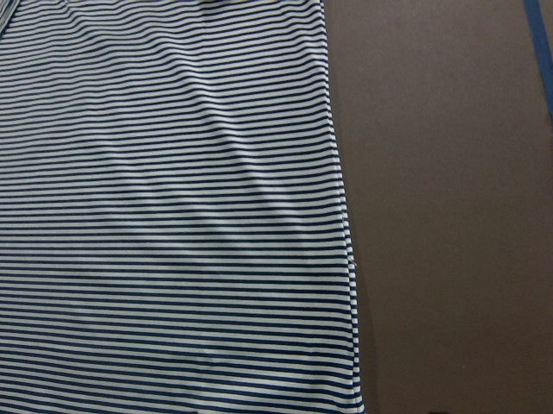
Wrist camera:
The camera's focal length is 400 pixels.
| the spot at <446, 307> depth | 27.3 centimetres |
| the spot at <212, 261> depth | 31.8 centimetres |
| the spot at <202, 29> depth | 36.0 centimetres |
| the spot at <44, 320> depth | 34.5 centimetres |
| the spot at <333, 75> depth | 32.3 centimetres |
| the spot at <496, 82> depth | 29.1 centimetres |
